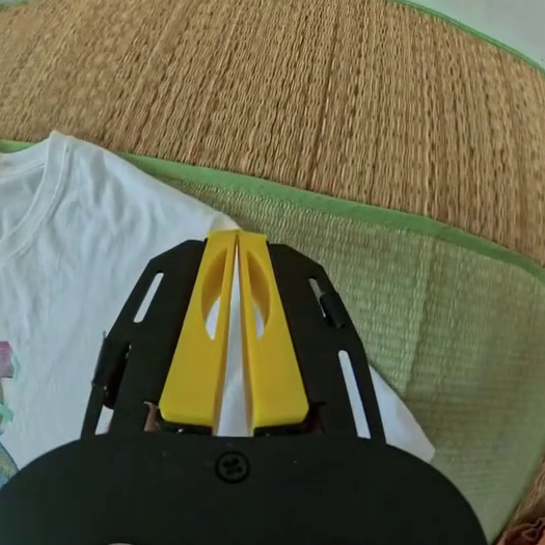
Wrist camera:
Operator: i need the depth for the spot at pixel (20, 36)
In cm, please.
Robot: 21.3
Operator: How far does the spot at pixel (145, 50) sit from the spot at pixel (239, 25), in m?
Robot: 0.095
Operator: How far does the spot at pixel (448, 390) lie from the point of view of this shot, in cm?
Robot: 19.5
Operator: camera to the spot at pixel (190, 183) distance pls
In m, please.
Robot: 0.203
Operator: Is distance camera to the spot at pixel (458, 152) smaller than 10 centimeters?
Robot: No.
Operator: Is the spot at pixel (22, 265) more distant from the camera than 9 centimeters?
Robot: Yes.
